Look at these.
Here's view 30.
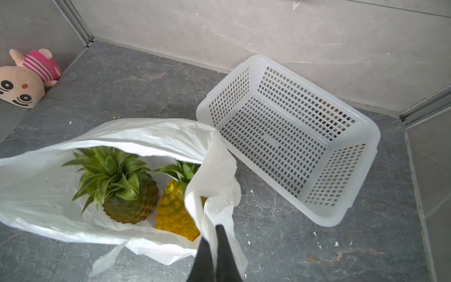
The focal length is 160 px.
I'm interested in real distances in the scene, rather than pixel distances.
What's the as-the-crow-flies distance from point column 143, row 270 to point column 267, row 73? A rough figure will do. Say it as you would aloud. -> fifty-three centimetres
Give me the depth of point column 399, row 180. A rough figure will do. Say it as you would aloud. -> forty-one centimetres
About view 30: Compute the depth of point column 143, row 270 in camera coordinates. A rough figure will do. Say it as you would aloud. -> thirty-three centimetres
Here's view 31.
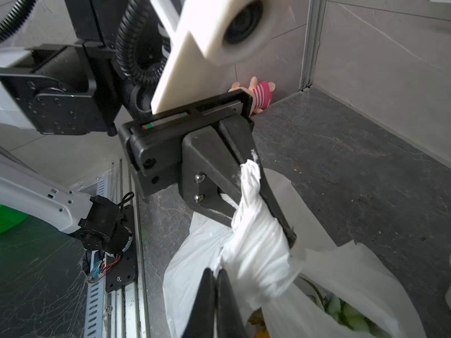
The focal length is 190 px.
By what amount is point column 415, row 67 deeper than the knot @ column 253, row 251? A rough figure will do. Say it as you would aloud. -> thirty-four centimetres
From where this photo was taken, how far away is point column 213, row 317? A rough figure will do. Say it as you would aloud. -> six centimetres
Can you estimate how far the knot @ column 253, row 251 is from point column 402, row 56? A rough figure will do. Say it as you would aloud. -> sixty centimetres
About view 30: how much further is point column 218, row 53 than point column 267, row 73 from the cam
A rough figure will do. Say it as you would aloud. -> eight centimetres
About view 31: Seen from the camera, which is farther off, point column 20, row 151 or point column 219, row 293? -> point column 20, row 151
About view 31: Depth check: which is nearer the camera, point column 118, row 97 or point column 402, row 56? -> point column 118, row 97
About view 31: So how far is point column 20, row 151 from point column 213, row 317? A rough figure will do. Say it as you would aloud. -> seventy-nine centimetres
